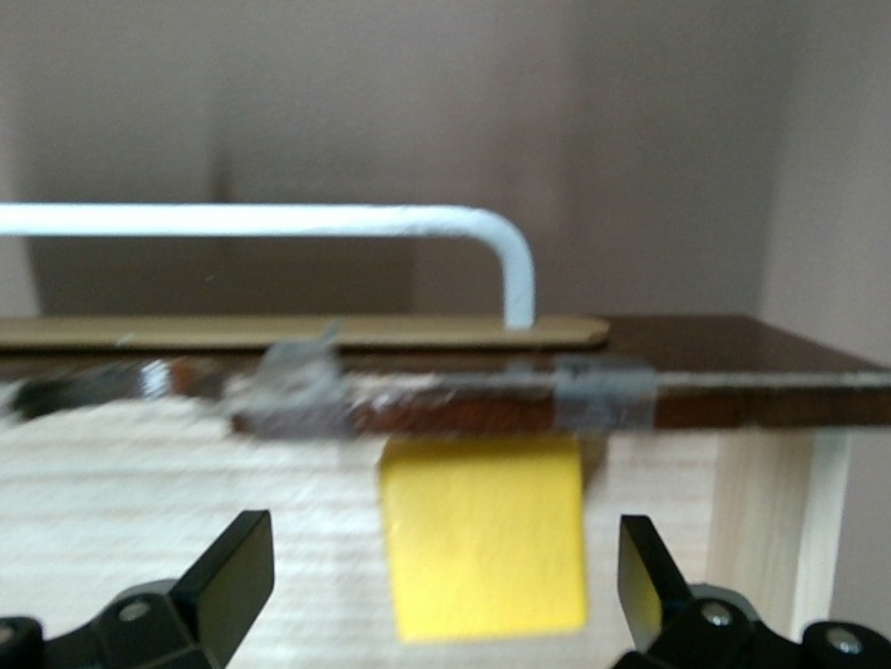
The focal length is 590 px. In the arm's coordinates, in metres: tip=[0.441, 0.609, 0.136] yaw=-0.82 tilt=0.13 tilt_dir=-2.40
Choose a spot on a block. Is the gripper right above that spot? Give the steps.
Block: pixel (483, 540)
Going straight down, the gripper lands at: (452, 529)
Gap right in the picture ≈ 0.009 m
Gap up in the picture ≈ 0.010 m
Picture right, in the arm's axes = (cos(yaw), sin(yaw)) = (cos(-0.82), sin(-0.82)) = (0.682, -0.731)
Picture up, in the arm's axes = (-sin(yaw), cos(yaw)) = (0.731, 0.682)
Move = gap right × picture right + gap up × picture up = 0.009 × (0.682, -0.731) + 0.010 × (0.731, 0.682) = (0.013, 0.000) m
Goal = tip + move = (0.441, 0.609) + (0.013, 0.000) = (0.454, 0.609) m
Distance to move = √(0.013² + 0.000²) = 0.013 m
Lined up (within 0.02 m)? 0.013 < 0.02, so yes
